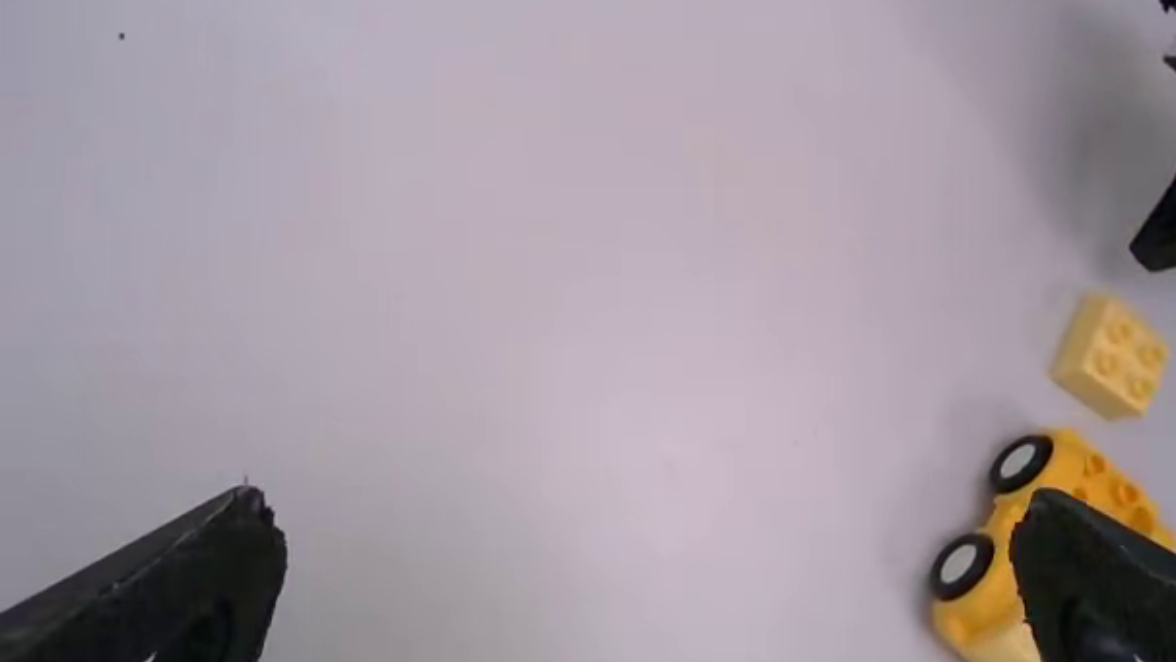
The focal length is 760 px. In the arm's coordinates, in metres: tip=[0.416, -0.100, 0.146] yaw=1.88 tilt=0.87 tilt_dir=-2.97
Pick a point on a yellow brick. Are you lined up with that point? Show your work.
Yellow brick: at (1110, 362)
Where the gripper would land, going straight down: (559, 560)
Offset right in the image ≈ 0.221 m
Offset up in the image ≈ 0.074 m
Image right, in the arm's axes = (cos(yaw), sin(yaw)) = (cos(1.88), sin(1.88)) = (-0.304, 0.953)
Image up, in the arm's axes = (-sin(yaw), cos(yaw)) = (-0.953, -0.304)
Move = offset right * image right + offset up * image up = 0.221 * (-0.304, 0.953) + 0.074 * (-0.953, -0.304) = (-0.138, 0.188) m
New position = tip + move = (0.416, -0.100) + (-0.138, 0.188) = (0.278, 0.088) m
Distance to move = sqrt((-0.138)^2 + 0.188^2) = 0.233 m
Lined up (within 0.02 m)? 0.233 >= 0.02, so no
